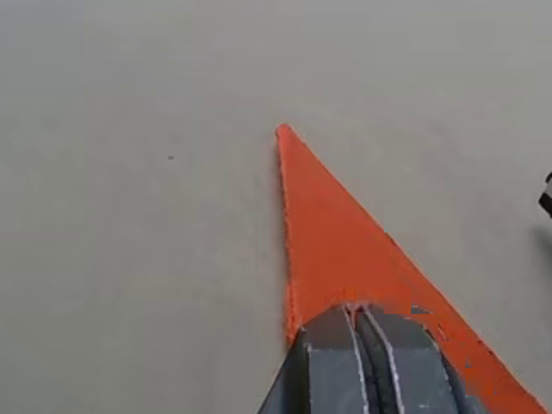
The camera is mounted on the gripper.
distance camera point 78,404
9.8 cm
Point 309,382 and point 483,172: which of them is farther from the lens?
Point 483,172
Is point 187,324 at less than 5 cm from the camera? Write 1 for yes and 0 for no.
0
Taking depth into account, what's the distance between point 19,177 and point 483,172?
11.9 cm
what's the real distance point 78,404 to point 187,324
2.3 cm
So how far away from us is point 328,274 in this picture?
13.0 cm
